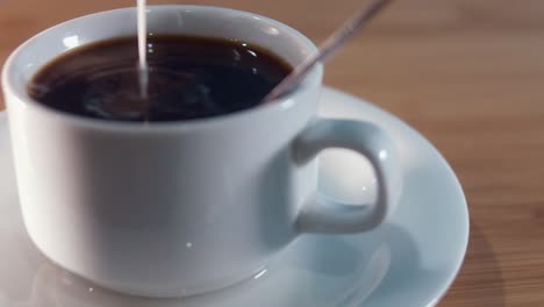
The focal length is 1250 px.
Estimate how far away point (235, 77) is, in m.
0.368
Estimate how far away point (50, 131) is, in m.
0.317
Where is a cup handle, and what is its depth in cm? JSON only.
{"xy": [366, 148], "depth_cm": 32.6}
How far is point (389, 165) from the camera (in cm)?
32.9
